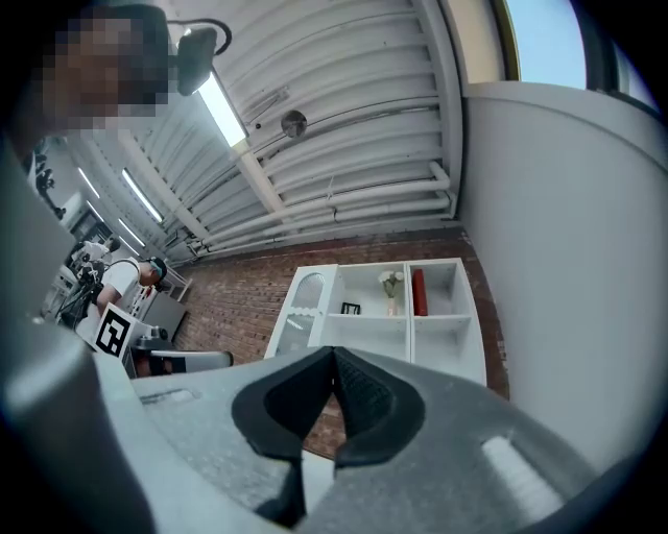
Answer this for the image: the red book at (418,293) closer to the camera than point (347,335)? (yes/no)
Yes.
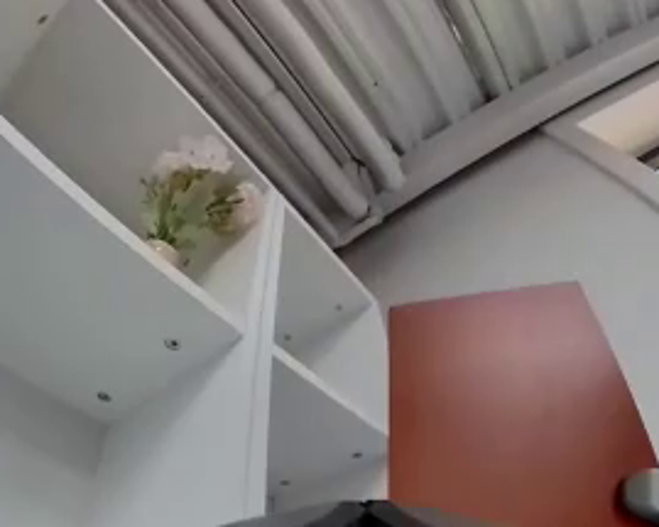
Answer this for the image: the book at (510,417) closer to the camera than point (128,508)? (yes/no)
Yes.
